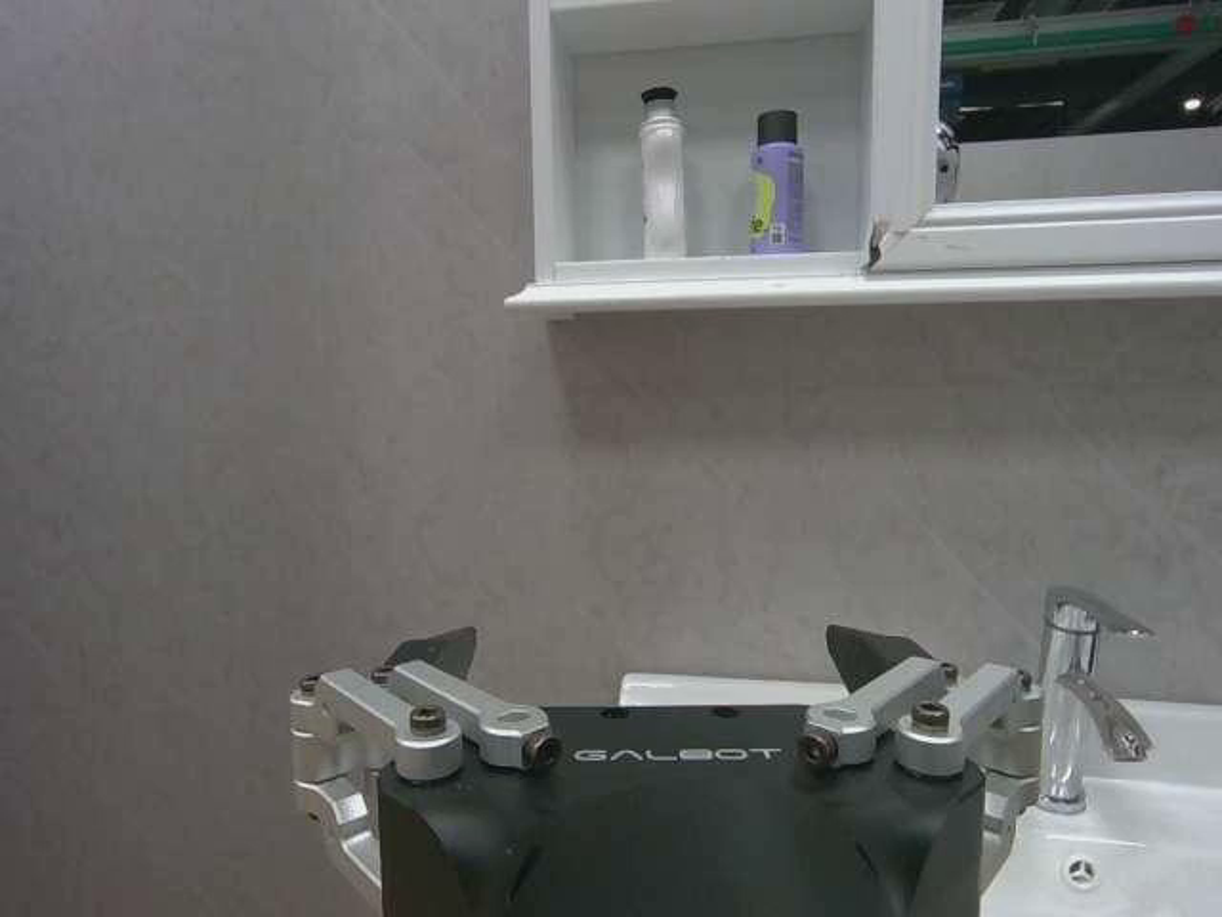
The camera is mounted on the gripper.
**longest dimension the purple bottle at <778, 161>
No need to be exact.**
114 millimetres

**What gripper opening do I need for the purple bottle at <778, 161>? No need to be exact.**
39 millimetres

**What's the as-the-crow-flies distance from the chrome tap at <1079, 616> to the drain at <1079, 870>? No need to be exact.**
203 millimetres

